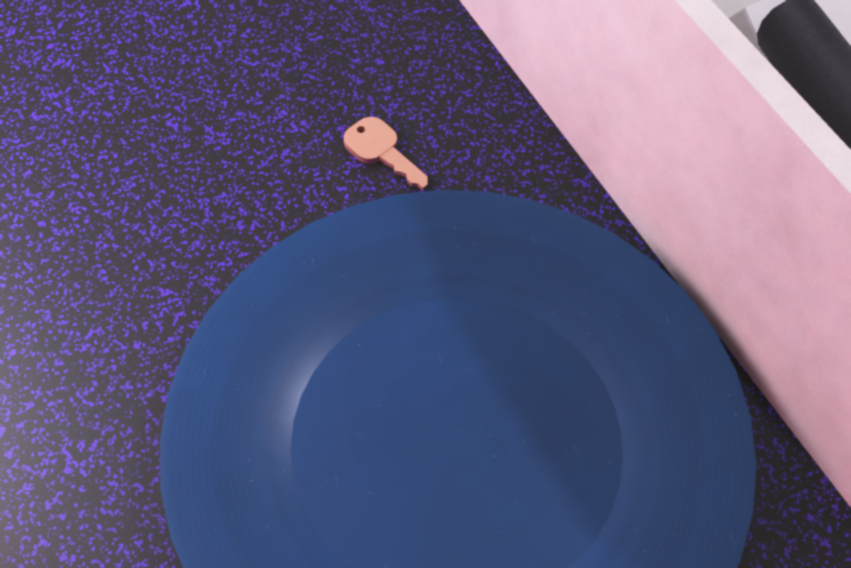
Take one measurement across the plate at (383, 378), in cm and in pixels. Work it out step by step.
Actual size: about 21.1 cm
Edge pixels: (174, 378), (737, 378)
Apparent size = 737 - 174 = 563 px
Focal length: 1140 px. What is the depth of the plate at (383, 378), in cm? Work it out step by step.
Depth = focal length * actual size / apparent size = 1140 * 21.1 / 563 = 42.7 cm
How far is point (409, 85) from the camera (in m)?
0.523
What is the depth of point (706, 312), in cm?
45.6
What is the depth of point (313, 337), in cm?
44.5
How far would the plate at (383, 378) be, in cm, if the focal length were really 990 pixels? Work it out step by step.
Depth = focal length * actual size / apparent size = 990 * 21.1 / 563 = 37.1 cm
